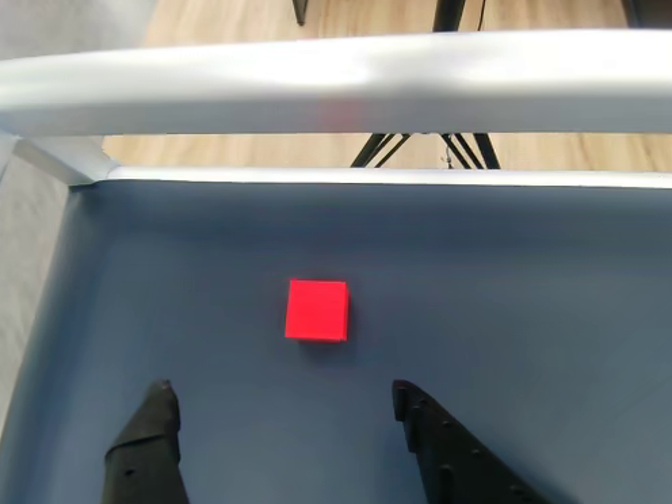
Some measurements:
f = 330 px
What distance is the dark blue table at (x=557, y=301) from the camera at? That's 0.162m.
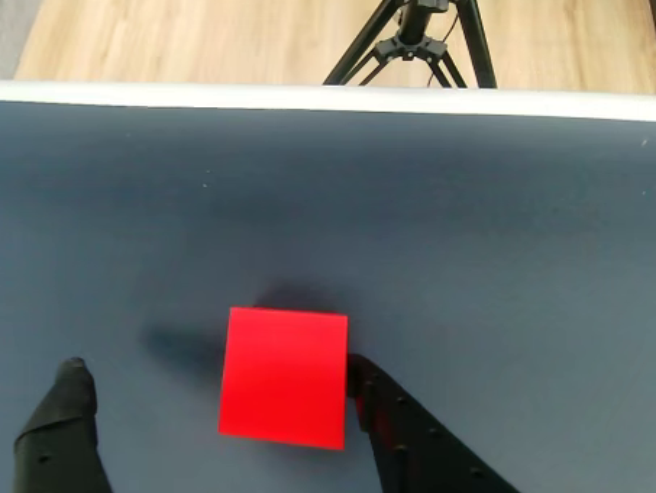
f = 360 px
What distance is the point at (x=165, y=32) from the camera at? That's 0.768m.
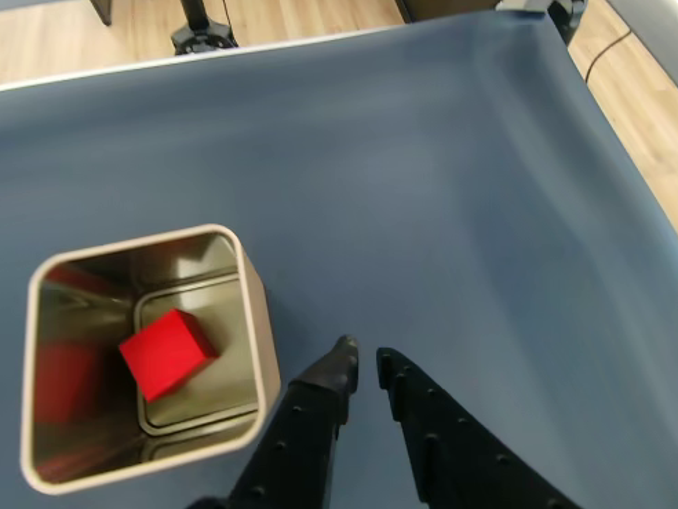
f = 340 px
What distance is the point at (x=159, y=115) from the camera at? That's 0.204m.
